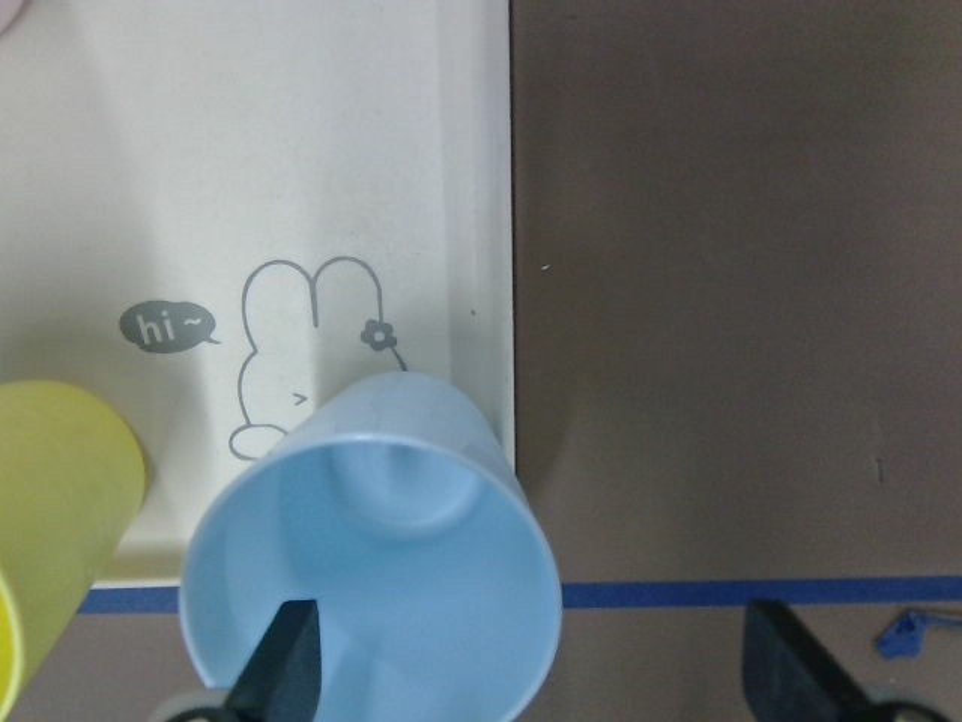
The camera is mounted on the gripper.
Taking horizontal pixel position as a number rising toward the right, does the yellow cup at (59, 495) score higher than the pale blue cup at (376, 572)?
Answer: no
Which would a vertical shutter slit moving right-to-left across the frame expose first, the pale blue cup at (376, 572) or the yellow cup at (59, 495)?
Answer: the pale blue cup
